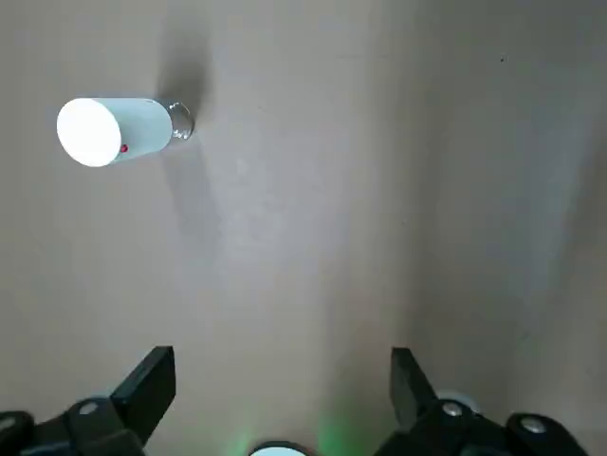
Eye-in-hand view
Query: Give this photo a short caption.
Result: Gripper above a plain surface
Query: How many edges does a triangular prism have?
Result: A triangular prism has nine edges.
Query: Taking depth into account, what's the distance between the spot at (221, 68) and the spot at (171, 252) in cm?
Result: About 27.3 cm.
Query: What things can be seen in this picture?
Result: A white cylindrical object with a shiny end, two black gripper fingers, part of a round pale object with a dark rim, and a plain greyish surface.
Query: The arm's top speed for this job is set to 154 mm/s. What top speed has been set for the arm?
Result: 154 mm/s
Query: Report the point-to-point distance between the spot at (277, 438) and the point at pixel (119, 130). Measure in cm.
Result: About 58.7 cm.
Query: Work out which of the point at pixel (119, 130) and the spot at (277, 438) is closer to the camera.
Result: The point at pixel (119, 130).
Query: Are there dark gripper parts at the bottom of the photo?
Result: Yes, black gripper parts show at the bottom left and bottom right.
